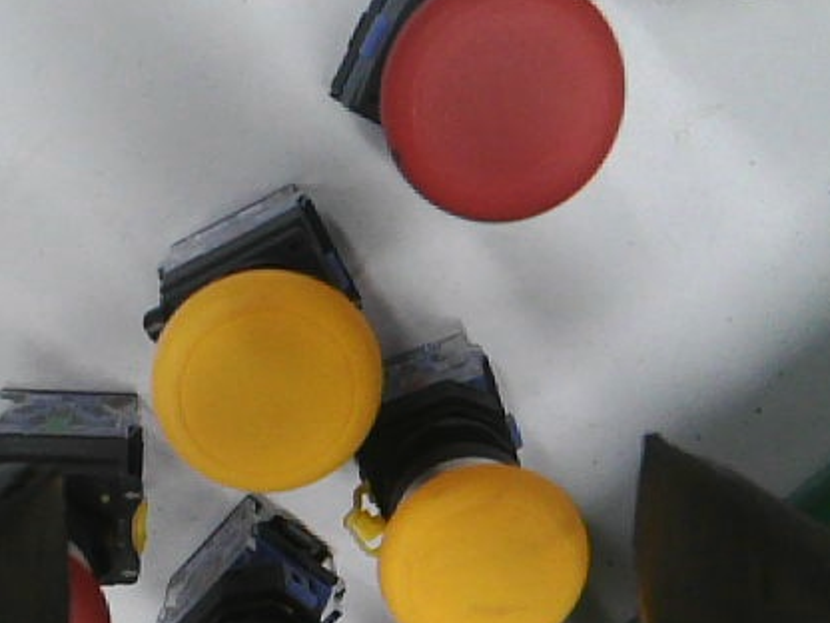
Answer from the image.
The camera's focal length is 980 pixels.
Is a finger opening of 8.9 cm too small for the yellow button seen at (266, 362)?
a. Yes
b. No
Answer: b.
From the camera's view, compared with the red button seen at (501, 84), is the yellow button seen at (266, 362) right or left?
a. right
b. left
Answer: b.
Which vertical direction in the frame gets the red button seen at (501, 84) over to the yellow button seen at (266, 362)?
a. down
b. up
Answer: a.
